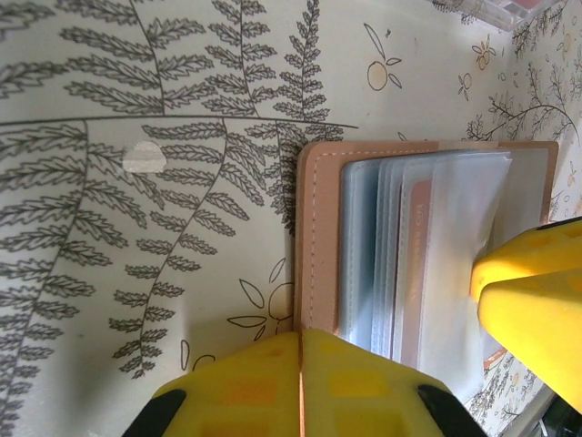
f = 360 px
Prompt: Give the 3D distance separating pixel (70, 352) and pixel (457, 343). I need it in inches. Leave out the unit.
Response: 5.1

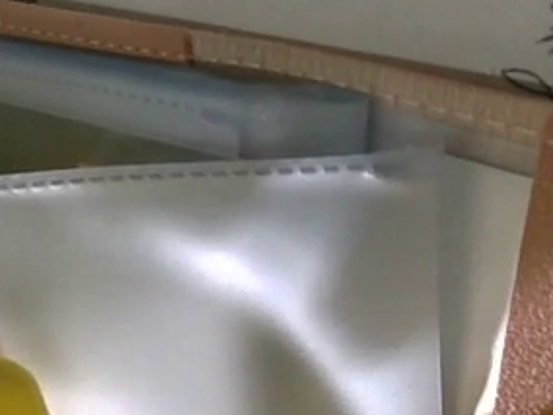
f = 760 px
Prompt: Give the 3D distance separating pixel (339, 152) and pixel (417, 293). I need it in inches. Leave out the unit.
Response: 0.6

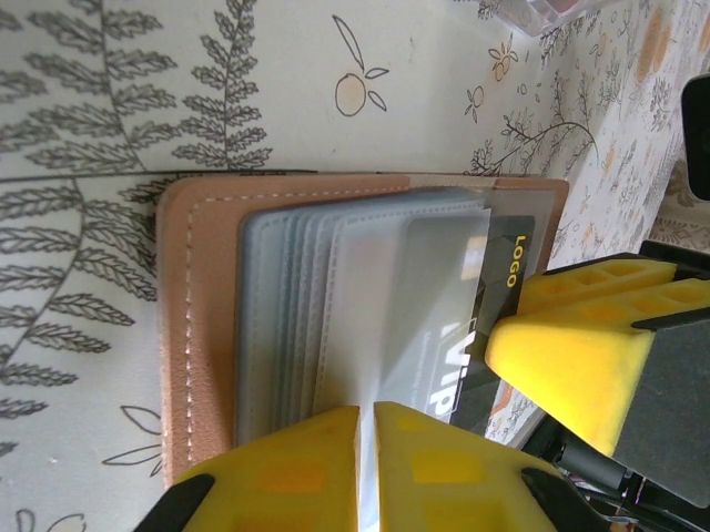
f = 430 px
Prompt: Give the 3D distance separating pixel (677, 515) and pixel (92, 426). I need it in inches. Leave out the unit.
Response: 16.4

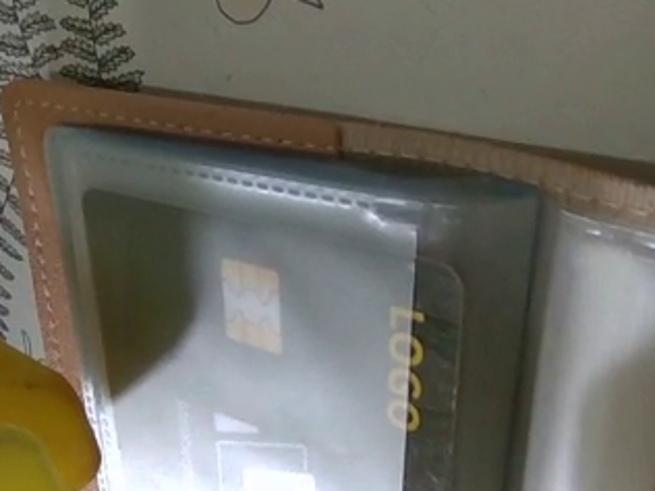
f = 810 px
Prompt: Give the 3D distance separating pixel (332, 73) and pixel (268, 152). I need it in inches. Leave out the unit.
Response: 0.5

